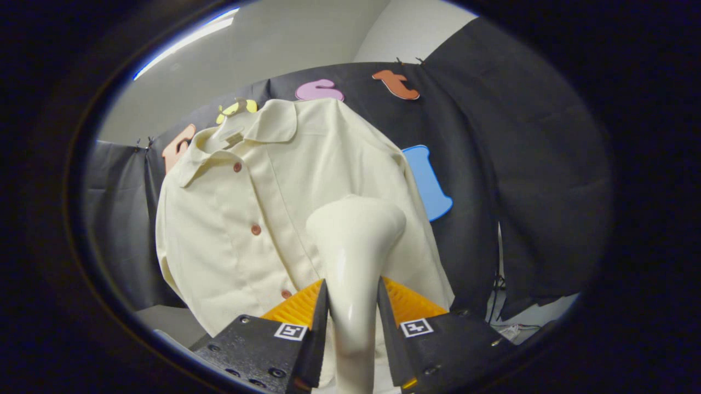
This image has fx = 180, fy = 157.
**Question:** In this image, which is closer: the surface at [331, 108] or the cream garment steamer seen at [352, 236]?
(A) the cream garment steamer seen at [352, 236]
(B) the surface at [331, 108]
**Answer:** A

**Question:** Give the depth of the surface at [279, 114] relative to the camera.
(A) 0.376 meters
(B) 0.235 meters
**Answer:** B

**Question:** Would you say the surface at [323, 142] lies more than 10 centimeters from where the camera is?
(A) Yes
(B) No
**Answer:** A

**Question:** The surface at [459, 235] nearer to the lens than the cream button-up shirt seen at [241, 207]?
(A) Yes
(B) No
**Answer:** B

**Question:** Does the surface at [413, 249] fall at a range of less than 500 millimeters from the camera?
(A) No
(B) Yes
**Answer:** B

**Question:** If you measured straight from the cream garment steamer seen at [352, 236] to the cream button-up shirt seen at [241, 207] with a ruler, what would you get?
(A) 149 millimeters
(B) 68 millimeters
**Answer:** A

